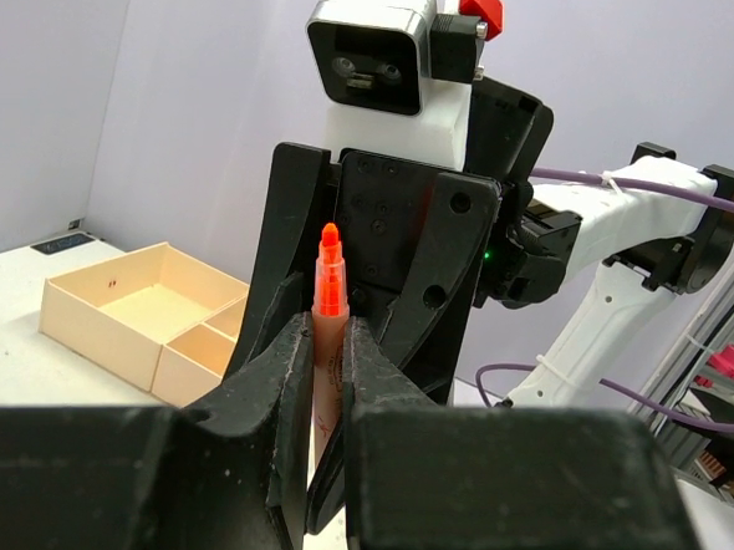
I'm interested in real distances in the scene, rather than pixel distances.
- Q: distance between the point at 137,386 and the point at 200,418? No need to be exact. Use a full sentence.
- Between the point at 137,386 and the point at 200,418, the distance is 554 millimetres.
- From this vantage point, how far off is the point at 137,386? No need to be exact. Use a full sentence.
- The distance between the lens and the point at 137,386 is 558 millimetres.
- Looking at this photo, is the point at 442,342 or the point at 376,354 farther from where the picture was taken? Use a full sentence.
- Of the point at 442,342 and the point at 376,354, the more distant from the viewpoint is the point at 442,342.
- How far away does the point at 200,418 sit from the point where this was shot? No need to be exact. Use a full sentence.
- In camera coordinates, the point at 200,418 has a depth of 72 millimetres.
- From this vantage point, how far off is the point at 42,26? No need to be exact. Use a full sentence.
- The distance from the camera to the point at 42,26 is 645 millimetres.
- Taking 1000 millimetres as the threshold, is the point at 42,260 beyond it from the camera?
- no
